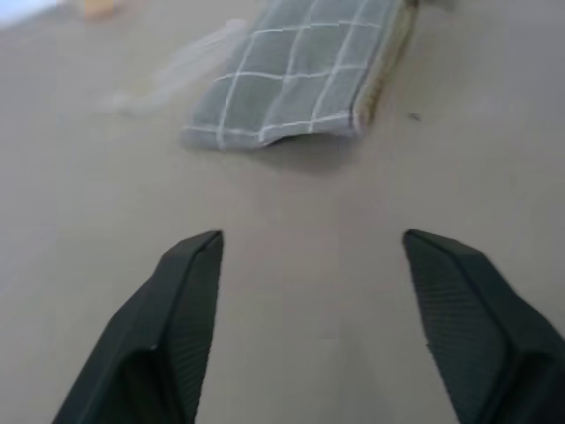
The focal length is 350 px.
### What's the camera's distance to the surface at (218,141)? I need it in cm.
Looks like 20.9 cm.

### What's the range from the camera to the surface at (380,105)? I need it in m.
About 0.215 m.

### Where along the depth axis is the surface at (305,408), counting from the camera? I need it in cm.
10.0 cm.

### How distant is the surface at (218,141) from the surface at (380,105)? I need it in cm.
Approximately 10.1 cm.

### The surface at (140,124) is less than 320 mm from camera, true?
yes

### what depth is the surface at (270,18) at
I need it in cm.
It's roughly 25.1 cm from the lens.

